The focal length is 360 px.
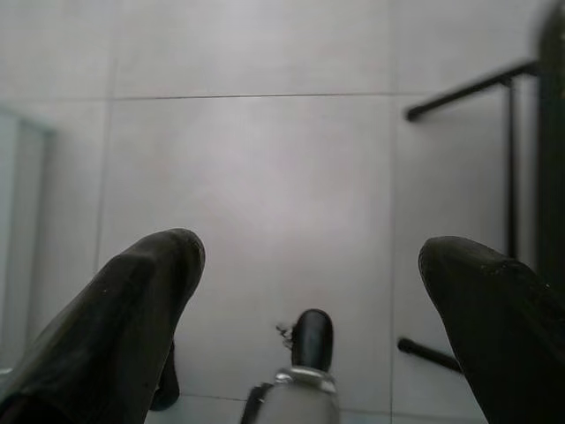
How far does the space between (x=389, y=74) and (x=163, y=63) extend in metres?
0.45

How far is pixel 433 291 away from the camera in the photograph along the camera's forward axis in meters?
0.10

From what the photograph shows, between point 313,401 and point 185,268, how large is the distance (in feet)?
0.82

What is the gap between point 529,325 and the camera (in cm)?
6.3

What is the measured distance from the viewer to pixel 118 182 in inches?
28.37

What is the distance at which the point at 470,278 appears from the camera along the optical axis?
7.8 cm

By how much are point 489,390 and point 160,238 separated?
3.23 inches

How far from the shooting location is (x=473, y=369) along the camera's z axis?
8.0 centimetres

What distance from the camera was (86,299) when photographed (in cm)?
6.4

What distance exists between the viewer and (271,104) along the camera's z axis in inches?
27.32

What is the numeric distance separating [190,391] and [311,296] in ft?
0.94

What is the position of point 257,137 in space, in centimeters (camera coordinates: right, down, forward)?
(-5.0, -13.6, 69.1)

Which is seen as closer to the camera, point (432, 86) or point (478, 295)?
point (478, 295)

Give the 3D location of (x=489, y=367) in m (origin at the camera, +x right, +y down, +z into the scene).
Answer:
(0.043, 0.033, 0.074)

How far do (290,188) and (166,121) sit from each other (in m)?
0.29

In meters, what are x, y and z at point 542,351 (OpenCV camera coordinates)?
(0.044, 0.025, 0.061)

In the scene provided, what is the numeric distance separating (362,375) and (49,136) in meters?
0.79

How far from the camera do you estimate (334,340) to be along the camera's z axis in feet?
2.12

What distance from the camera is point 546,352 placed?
61 millimetres

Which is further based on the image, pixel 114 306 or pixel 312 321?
pixel 312 321

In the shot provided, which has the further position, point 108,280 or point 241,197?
point 241,197
